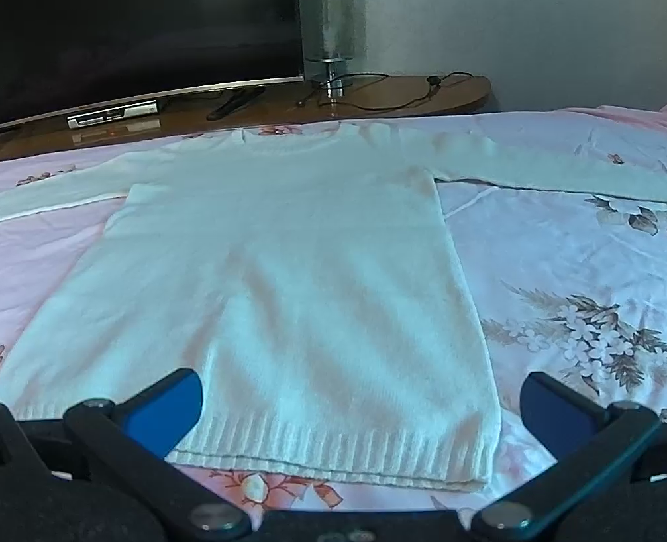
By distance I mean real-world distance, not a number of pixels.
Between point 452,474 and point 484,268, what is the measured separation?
21.7cm

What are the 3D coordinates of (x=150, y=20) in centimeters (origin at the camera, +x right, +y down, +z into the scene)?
(-45.9, -61.2, 106.3)

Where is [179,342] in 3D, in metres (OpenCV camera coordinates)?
(-0.123, 0.056, 0.382)

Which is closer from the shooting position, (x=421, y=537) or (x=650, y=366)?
(x=421, y=537)

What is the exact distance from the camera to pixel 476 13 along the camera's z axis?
126.3cm

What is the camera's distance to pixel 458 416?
291 mm

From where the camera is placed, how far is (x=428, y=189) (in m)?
0.553

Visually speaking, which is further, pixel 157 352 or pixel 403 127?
pixel 403 127

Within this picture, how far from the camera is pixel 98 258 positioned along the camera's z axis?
1.604 ft

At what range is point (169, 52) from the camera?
1111mm

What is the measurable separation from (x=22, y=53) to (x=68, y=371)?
117.4 centimetres

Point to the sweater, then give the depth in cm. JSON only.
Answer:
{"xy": [270, 285], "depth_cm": 43.2}

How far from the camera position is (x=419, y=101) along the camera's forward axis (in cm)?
115.2

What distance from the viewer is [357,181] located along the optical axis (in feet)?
1.900

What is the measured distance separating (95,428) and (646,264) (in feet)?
1.552

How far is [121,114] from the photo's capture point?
47.53 inches

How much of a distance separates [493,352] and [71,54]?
4.159 ft

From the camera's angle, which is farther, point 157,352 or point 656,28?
point 656,28
